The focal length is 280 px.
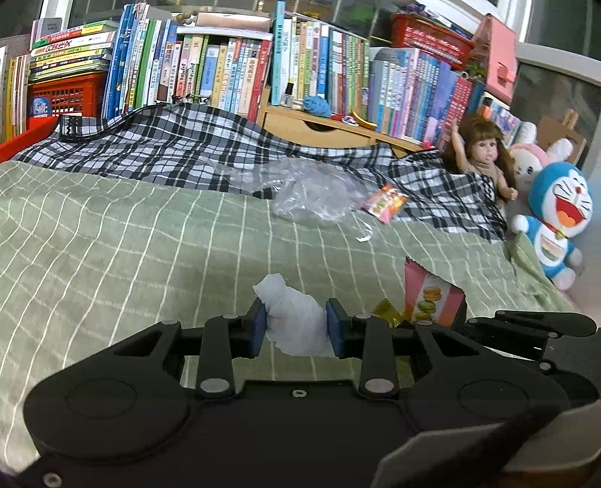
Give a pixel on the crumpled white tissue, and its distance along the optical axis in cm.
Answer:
(295, 323), 13.3 cm

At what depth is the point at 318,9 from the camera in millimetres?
625

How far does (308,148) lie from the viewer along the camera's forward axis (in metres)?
0.560

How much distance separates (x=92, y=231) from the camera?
22.8 centimetres

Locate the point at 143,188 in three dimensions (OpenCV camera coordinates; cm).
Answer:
(-19.7, -6.2, 31.4)

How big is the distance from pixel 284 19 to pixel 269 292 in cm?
59.7

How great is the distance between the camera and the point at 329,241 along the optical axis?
31.9 centimetres

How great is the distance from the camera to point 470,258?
0.372m

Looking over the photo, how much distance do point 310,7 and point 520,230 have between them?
79.5 centimetres

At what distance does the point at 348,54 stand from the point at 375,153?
0.242 m

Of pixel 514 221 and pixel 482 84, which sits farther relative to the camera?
pixel 482 84

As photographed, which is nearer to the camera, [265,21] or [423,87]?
[265,21]

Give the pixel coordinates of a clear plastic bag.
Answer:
(312, 199)

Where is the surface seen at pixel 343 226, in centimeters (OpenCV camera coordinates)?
(5.7, -1.4, 35.6)

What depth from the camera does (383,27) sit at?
65.4cm

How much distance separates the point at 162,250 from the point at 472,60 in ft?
2.848

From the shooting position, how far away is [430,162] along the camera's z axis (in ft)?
1.962

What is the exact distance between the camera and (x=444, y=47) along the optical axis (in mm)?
500

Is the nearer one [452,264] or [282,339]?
[282,339]
